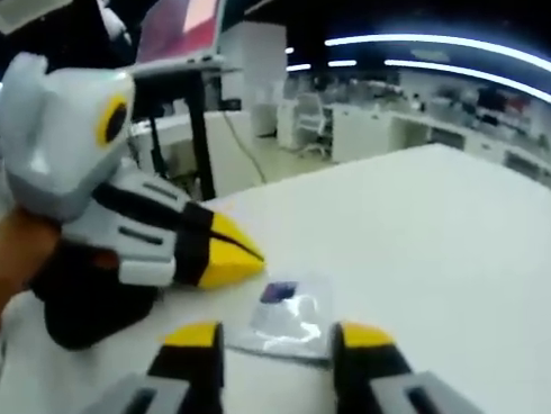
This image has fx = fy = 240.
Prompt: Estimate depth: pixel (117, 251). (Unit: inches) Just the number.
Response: 4.1

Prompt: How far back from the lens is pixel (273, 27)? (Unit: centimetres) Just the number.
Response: 355.7

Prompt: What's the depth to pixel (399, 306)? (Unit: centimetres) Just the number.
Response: 13.3

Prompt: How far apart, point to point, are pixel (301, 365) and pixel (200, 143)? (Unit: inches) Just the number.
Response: 20.6

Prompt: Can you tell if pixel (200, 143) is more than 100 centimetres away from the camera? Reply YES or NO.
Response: NO

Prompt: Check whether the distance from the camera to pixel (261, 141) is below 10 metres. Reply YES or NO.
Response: YES

